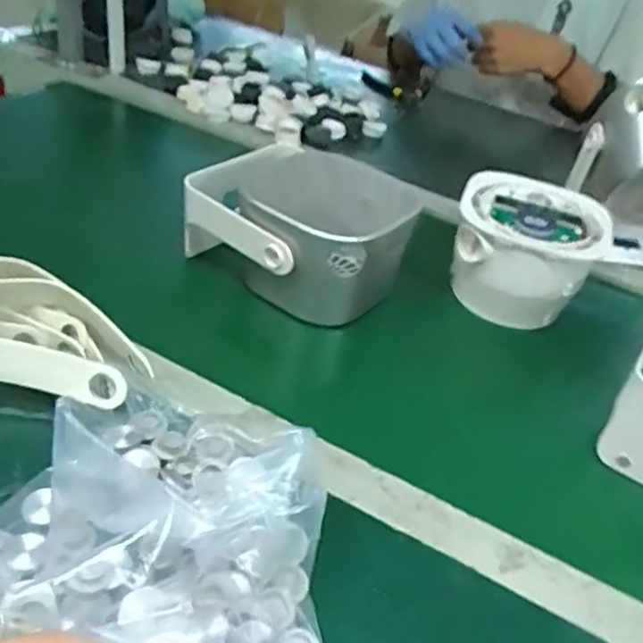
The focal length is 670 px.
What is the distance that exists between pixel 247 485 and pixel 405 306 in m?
0.337

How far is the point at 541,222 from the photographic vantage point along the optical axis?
613mm

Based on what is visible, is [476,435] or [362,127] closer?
[476,435]

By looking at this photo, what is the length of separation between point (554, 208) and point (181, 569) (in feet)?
1.561

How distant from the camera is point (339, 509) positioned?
0.428 m

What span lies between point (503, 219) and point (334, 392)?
0.231 meters

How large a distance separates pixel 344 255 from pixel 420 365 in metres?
0.136

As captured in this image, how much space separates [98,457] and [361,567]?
16.7cm

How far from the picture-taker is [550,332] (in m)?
0.694

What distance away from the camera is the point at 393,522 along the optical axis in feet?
1.419

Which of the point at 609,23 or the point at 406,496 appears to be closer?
the point at 406,496

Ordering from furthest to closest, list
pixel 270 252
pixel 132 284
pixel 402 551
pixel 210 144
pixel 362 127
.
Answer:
pixel 132 284, pixel 210 144, pixel 362 127, pixel 270 252, pixel 402 551

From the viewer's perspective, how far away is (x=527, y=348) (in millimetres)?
696

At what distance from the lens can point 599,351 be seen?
27.28 inches

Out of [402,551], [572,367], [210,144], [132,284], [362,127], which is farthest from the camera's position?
[132,284]

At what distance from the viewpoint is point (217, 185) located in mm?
638

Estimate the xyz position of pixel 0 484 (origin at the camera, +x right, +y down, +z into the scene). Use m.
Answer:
(-0.200, 0.101, 0.416)

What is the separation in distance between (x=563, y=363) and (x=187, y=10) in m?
0.874

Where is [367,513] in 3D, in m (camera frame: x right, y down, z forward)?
(0.030, 0.124, 0.434)

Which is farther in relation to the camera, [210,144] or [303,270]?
[210,144]

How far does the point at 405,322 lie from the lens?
65.6cm

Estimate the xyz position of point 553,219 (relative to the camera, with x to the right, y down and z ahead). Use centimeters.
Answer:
(21.5, -9.5, 62.1)

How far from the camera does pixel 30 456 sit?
43.9 cm
